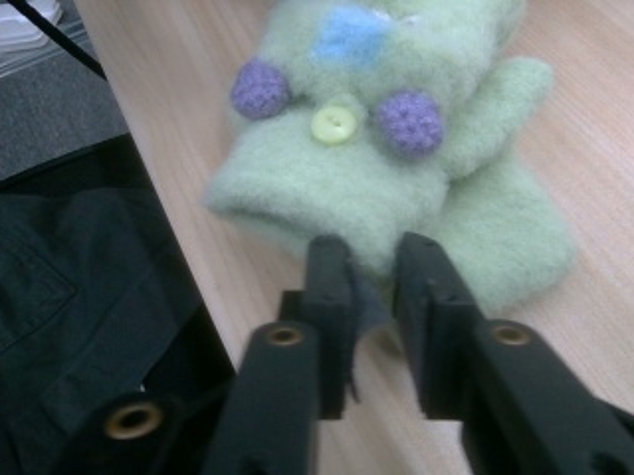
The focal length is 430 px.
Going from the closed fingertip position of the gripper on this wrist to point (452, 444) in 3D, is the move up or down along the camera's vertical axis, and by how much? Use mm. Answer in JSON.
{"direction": "down", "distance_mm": 48}

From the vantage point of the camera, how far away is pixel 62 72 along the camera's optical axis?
1.01 metres

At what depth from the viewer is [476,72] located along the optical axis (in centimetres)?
11.1

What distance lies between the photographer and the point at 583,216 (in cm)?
13.6

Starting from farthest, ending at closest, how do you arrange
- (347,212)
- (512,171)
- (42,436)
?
(42,436), (512,171), (347,212)

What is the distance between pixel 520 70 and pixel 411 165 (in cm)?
4.9

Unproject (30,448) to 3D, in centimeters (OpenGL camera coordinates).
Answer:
(-13.3, -9.8, -20.3)

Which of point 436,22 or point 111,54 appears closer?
point 436,22

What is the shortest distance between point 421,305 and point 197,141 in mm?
116

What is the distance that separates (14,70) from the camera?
1021mm

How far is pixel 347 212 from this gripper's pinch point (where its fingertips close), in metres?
0.03

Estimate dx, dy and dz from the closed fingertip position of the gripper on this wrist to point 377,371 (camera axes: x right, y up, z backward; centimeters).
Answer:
(0.5, -3.1, -0.8)

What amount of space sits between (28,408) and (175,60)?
179 mm

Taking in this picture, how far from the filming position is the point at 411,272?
0.268 feet

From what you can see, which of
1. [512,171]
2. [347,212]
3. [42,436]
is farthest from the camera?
[42,436]

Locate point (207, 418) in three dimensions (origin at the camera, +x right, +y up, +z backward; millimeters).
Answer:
(-16, -26, -63)

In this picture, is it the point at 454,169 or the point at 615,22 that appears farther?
the point at 615,22

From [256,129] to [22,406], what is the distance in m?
0.19

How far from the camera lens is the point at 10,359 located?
0.722ft

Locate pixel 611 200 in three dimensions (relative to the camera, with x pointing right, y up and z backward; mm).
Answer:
(97, 12, -138)

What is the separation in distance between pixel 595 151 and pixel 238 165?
4.82 inches

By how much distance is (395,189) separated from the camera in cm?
10.4

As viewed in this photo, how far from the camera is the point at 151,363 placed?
0.729 feet

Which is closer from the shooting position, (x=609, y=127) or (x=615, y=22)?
(x=609, y=127)

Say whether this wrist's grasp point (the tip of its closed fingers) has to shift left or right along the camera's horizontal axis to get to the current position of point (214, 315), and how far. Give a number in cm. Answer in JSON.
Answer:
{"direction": "left", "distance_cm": 4.3}

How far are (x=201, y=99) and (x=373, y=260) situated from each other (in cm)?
11.5

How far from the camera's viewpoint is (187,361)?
0.727 ft
